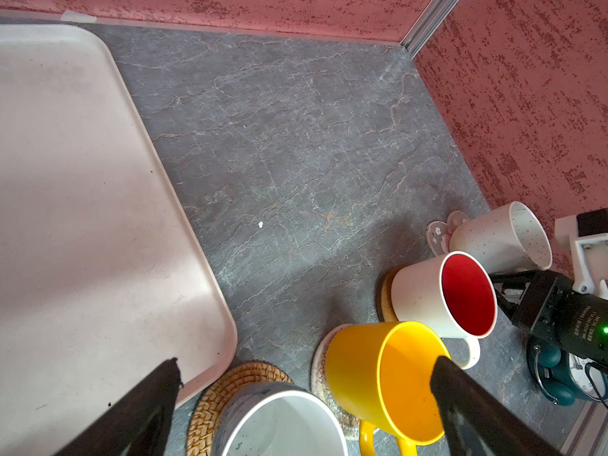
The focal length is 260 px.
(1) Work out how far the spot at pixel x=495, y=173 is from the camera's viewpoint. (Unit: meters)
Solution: 0.539 m.
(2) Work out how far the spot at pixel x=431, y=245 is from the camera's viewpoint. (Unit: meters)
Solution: 0.402 m.
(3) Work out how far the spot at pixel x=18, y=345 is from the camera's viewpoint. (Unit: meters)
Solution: 0.199 m.
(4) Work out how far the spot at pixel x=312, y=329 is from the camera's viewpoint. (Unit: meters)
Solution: 0.292 m.
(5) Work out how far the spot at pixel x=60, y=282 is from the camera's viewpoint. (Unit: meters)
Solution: 0.219 m.
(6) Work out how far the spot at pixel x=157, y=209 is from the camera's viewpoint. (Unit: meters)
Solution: 0.266 m.
